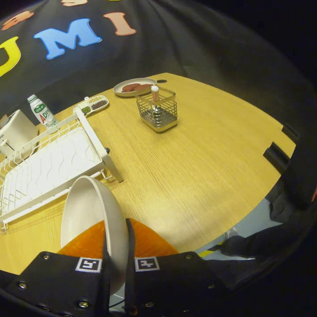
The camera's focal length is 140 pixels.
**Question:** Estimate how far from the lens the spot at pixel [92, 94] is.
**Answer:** 670 mm

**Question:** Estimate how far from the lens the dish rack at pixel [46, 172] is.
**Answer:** 294 mm

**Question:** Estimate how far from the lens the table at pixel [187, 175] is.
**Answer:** 257 mm

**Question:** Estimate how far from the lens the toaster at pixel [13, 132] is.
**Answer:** 270 mm

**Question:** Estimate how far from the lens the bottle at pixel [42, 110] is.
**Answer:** 347 mm

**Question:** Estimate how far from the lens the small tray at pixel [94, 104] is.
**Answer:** 517 mm

